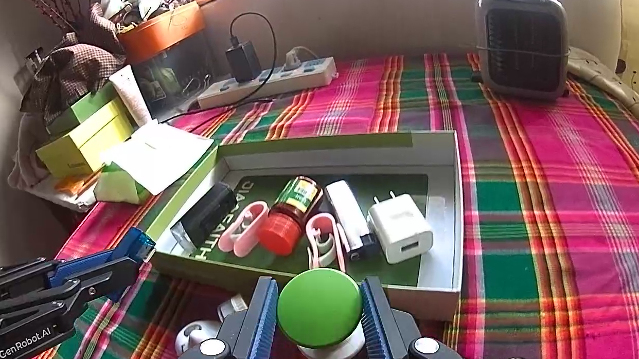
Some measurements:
> Which way in the image would the white adapter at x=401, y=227 need to slide to cover the pink clip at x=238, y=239, left or right?
left
> Which of the white adapter or the round green cap at x=321, y=302 survives longer if the picture is cropped downward from its top?
the round green cap
> Would the camera flash's light be weaker by the time it reached the round green cap at x=321, y=302 than at the pink clip?
no
> For which would a laser rangefinder at the camera measure a shorter light flight time: the pink clip or the round green cap at x=321, y=302?
the round green cap
> Would choosing the white adapter be an error if the request was for whichever of the white adapter and the pink clip is further left in the image?
yes
